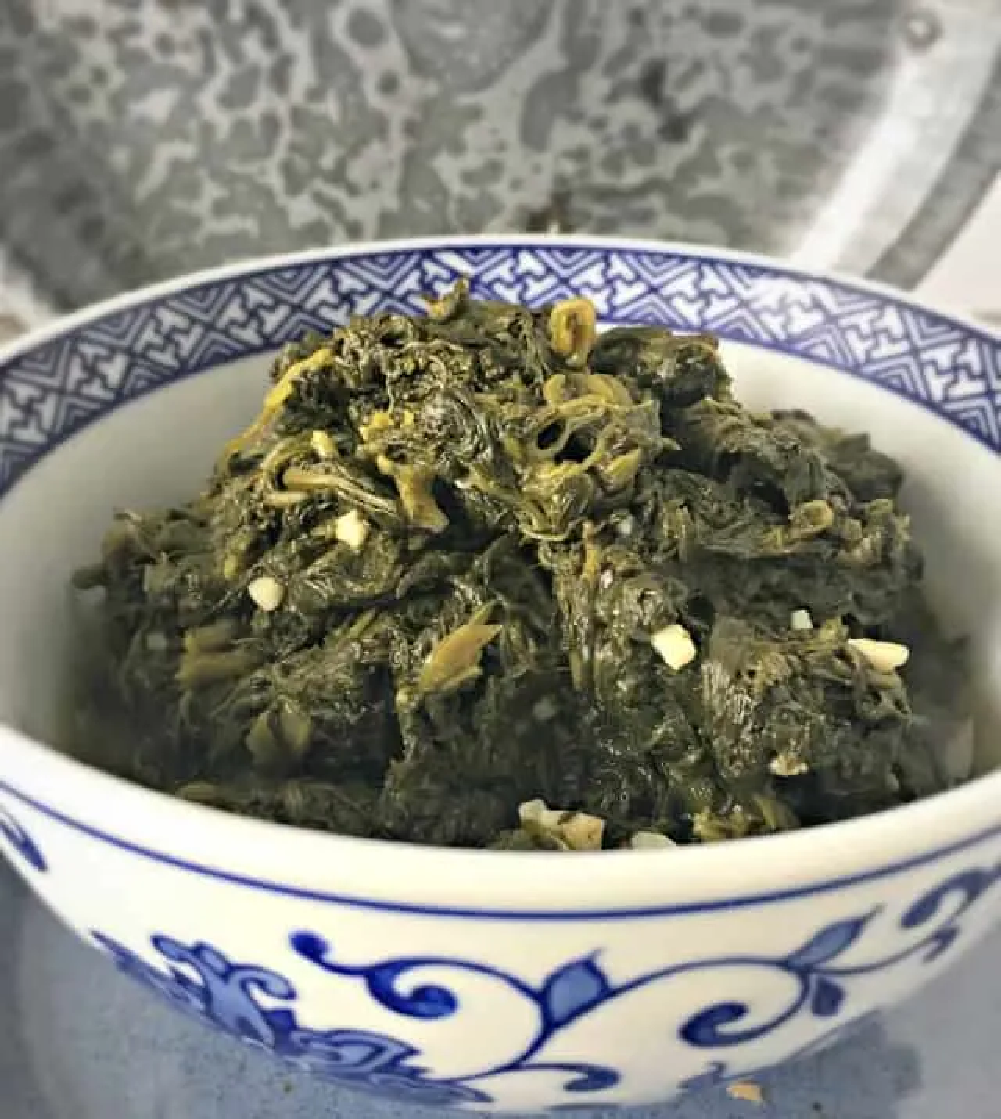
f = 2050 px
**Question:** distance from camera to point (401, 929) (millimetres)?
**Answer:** 191

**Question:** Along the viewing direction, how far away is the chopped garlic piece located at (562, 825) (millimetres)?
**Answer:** 226

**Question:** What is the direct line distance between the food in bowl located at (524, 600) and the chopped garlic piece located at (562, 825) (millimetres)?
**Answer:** 27

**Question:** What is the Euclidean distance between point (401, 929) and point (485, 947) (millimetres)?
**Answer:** 8

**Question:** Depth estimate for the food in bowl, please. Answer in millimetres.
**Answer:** 236

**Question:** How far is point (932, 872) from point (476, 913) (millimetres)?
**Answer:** 45

